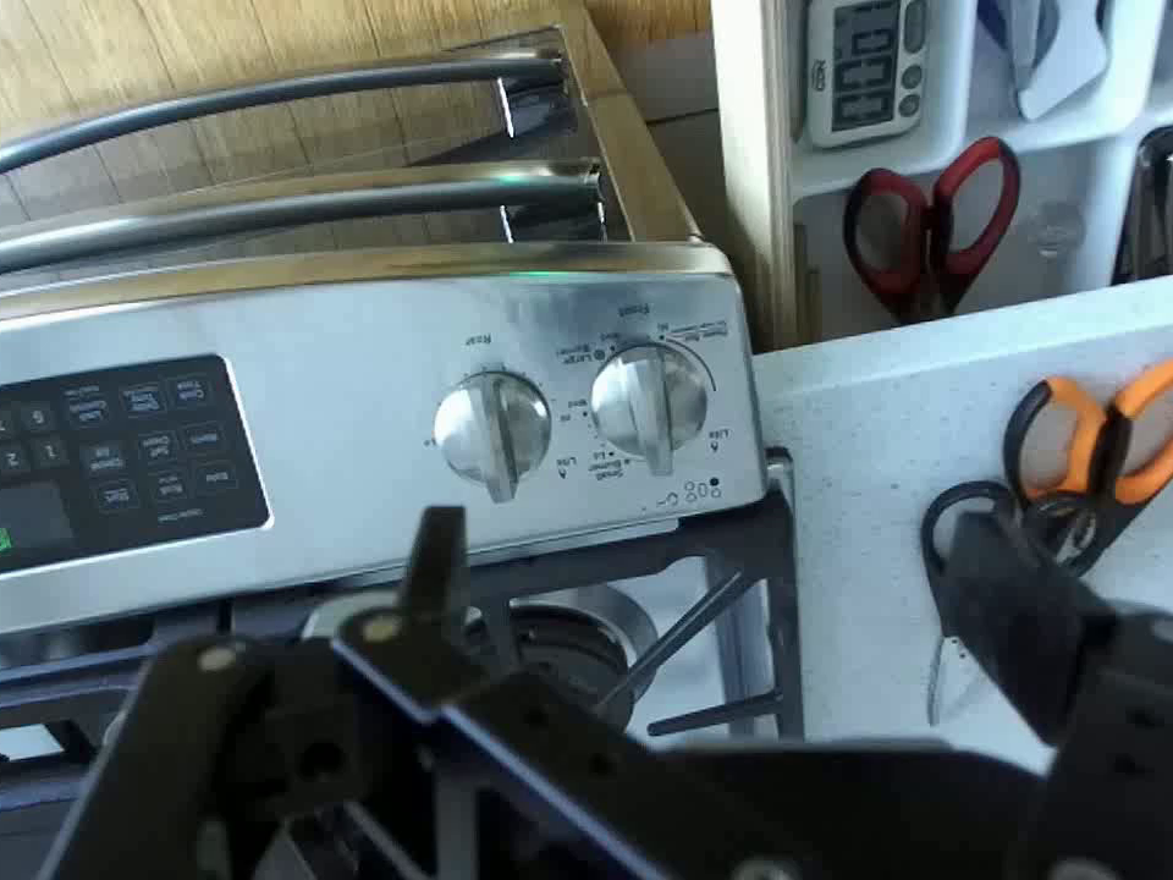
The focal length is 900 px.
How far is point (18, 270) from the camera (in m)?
0.478
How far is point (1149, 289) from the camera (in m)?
0.428
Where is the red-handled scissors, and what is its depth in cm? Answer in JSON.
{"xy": [931, 237], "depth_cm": 49.4}
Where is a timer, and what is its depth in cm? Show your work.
Pixel: (864, 67)
Endpoints: (808, 75), (924, 75)
Size in the image = 924 - 808 = 116 px
Real size ≈ 6.2 cm
Distance = focal length · real size / size in the image = 900 · 6.2 / 116 = 48.1 cm
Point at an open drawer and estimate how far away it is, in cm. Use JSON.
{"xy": [756, 158], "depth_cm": 44.2}
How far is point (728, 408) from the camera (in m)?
0.399
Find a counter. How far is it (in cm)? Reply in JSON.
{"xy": [847, 465], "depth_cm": 44.1}
